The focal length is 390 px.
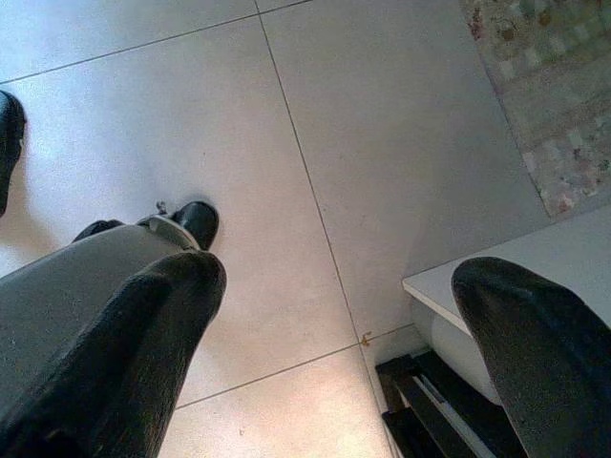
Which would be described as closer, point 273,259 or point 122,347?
point 122,347

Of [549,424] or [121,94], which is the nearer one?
[549,424]

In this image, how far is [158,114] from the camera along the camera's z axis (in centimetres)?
60.1

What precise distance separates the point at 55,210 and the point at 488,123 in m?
0.748

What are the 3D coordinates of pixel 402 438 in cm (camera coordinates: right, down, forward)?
(15.2, 33.0, 59.4)

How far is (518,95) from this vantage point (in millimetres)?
700

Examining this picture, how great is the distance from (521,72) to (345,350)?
1.973ft

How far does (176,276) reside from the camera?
0.081 m

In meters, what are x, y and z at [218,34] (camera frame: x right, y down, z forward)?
(-0.136, -0.300, 0.601)

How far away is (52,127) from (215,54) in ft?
0.890

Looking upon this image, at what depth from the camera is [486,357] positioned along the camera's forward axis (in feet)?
0.301

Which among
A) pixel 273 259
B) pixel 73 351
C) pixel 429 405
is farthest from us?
pixel 273 259

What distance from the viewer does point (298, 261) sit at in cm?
66.4

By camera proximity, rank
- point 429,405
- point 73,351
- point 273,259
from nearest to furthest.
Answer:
1. point 73,351
2. point 429,405
3. point 273,259

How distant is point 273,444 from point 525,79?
0.811 meters

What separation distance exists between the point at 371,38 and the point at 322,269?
40.0 centimetres

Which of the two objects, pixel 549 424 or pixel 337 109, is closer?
pixel 549 424

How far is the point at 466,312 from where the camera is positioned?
3.88 inches

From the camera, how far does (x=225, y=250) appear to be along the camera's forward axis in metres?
0.642

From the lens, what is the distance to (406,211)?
68.3 centimetres

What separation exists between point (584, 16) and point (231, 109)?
665mm

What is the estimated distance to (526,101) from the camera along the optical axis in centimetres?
70.4

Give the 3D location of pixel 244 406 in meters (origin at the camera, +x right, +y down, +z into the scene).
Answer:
(-0.106, 0.322, 0.682)
